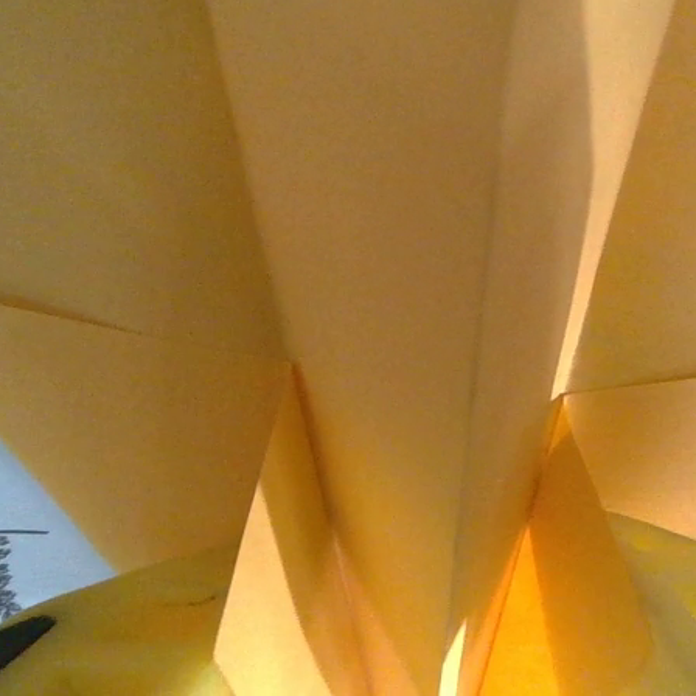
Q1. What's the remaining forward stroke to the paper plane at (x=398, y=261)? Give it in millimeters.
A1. 7 mm.

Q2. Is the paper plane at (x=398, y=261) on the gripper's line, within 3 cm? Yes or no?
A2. No.

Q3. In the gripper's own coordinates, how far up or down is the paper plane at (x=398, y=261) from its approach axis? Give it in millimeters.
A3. Up by 44 mm.

